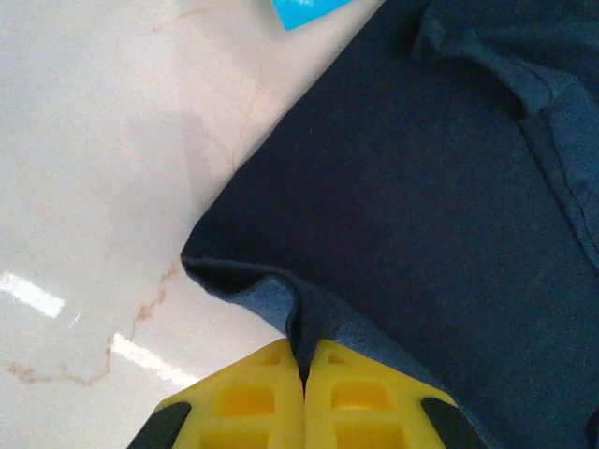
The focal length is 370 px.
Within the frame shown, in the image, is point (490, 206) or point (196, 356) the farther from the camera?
point (490, 206)

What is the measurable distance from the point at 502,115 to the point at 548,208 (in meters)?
0.079

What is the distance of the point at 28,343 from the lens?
6.45 inches

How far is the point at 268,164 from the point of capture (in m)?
0.179

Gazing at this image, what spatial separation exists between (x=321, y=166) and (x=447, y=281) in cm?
11.1

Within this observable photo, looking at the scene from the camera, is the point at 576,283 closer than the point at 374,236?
No

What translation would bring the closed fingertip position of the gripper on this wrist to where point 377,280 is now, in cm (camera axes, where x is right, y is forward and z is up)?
(4.3, 11.9, 0.3)

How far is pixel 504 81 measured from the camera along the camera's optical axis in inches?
7.79

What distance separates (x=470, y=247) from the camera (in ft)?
0.755

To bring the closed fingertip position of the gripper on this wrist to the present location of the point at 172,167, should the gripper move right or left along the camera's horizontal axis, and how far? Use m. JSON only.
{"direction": "left", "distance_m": 0.059}

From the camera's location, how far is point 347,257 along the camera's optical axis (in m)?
0.203

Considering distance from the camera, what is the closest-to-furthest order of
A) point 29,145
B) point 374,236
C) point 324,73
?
point 29,145
point 324,73
point 374,236

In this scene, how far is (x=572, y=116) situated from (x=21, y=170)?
0.297m

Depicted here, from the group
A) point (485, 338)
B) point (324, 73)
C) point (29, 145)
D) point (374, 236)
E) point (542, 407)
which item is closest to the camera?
point (29, 145)

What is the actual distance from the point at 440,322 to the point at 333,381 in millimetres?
185

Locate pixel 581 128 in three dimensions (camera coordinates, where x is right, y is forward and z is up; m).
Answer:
(0.179, 0.231, 0.061)

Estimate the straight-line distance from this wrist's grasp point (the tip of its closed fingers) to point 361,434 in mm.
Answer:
36

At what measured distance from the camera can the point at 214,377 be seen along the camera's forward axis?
0.073 m

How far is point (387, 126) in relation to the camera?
7.63 inches

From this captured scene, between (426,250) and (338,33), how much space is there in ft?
0.423

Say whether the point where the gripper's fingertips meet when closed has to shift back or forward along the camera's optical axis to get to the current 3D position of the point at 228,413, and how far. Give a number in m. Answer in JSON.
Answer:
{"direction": "back", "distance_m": 0.029}

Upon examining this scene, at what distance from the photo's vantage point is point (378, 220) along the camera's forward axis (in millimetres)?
205

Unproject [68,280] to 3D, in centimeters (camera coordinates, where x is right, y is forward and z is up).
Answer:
(-10.4, 16.3, -2.5)

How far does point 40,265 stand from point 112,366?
5.9cm

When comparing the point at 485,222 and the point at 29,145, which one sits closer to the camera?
the point at 29,145

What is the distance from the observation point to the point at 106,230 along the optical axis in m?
0.164

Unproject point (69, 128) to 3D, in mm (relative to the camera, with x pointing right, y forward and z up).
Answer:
(-95, 151, 40)
